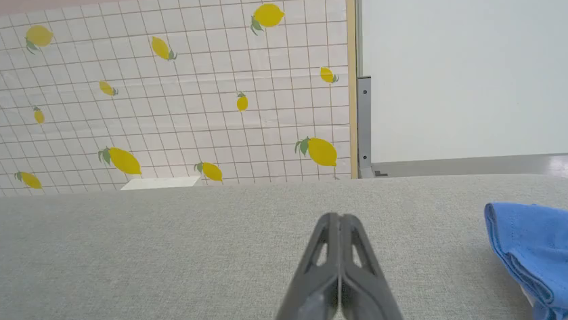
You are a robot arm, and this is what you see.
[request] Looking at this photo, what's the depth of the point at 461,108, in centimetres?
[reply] 101.7 cm
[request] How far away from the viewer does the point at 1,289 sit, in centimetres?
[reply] 31.9 cm
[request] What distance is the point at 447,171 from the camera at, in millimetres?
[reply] 1131 mm
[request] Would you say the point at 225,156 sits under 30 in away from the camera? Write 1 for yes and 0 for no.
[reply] 0
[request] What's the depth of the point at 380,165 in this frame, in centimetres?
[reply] 113.8 cm
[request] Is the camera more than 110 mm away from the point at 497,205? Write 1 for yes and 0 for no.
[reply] 1
